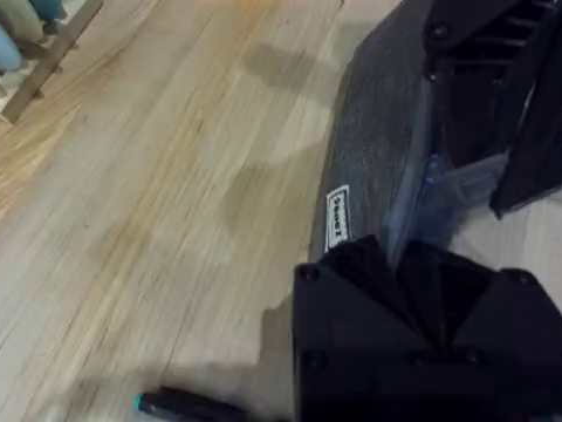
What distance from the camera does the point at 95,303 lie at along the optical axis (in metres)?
0.251

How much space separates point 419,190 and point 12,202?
0.246 meters

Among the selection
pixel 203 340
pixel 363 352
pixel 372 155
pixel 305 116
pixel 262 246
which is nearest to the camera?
pixel 363 352

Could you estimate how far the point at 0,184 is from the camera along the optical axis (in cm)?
27.5

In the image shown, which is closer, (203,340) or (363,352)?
(363,352)

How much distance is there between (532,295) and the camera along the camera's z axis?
145 millimetres

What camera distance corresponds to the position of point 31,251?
0.852 ft

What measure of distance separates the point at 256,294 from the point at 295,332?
126 millimetres

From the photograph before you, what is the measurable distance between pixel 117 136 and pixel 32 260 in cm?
9.7

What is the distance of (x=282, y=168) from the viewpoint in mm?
295

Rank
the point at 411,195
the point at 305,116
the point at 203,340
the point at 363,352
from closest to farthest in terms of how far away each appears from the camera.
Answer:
the point at 363,352 < the point at 411,195 < the point at 203,340 < the point at 305,116

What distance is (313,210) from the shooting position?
11.18 inches

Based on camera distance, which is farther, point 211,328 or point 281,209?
point 281,209

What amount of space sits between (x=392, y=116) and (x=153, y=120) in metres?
0.177

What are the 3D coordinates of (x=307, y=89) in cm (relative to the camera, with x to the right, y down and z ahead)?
(2.0, -9.1, 32.3)

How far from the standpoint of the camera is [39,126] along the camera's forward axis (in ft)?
0.965

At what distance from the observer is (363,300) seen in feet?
0.469

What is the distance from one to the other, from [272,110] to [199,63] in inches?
2.69

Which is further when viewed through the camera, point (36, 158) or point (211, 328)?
point (36, 158)

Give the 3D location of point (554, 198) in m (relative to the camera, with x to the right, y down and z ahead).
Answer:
(0.195, -0.009, 0.302)

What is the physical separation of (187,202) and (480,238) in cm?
19.7

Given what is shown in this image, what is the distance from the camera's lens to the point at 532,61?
0.488 feet

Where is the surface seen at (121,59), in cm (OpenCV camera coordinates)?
(-12.0, -11.3, 32.2)
